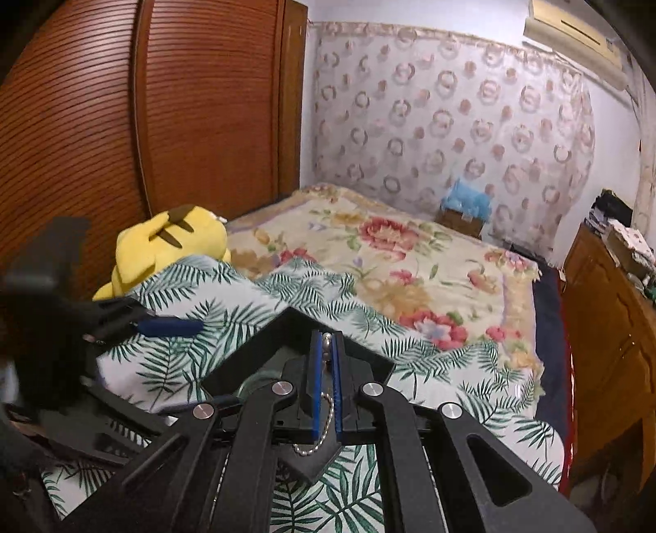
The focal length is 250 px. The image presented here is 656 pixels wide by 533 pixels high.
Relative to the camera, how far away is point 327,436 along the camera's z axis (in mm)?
196

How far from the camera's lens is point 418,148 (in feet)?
5.41

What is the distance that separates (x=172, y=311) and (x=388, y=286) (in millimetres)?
646

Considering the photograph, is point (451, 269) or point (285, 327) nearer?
point (285, 327)

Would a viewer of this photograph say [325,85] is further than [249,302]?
Yes

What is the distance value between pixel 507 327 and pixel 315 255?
28.85 inches

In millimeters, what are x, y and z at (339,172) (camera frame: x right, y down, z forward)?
(106, -921, 2103)

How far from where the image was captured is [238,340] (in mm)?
291

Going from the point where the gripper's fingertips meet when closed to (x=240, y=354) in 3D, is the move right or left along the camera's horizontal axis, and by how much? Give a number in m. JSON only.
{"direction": "left", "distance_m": 0.083}

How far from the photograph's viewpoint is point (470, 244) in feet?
3.53

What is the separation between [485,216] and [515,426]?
171.8 cm

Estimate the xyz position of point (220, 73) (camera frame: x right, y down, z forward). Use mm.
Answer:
(-427, -812, 694)

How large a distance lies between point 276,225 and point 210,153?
1.398 ft

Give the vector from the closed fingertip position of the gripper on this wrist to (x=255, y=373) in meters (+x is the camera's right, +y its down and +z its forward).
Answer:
(-0.078, 0.067, 0.121)

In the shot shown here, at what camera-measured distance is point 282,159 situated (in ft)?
4.18

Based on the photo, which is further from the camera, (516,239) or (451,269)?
(516,239)

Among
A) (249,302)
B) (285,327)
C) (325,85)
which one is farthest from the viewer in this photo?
(325,85)

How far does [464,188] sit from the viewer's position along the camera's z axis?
1.61 m

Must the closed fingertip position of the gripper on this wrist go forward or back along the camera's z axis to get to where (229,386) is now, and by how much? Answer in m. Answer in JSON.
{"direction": "forward", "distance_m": 0.092}

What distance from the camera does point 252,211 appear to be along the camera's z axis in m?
1.18

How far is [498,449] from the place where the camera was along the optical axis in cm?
4.5

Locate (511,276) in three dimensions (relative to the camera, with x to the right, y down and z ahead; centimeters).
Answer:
(81.7, 0.0, 90.5)

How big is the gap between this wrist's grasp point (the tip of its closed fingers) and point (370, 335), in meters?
0.51

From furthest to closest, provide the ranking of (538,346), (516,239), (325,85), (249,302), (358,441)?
1. (325,85)
2. (516,239)
3. (538,346)
4. (249,302)
5. (358,441)

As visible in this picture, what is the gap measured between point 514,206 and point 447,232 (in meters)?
0.91

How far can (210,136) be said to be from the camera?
82.9cm

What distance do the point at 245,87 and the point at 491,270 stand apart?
4.401 feet
